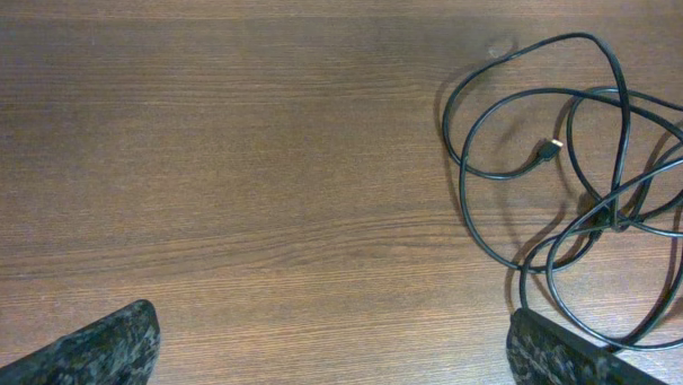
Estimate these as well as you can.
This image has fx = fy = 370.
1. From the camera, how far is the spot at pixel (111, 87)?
around 0.377 m
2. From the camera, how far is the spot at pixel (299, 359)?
around 0.335 m
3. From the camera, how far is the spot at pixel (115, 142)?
around 0.364 m
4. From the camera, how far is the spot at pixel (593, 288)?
around 0.378 m
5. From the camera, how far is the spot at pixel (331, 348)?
around 0.340 m
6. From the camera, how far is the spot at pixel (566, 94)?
around 0.430 m
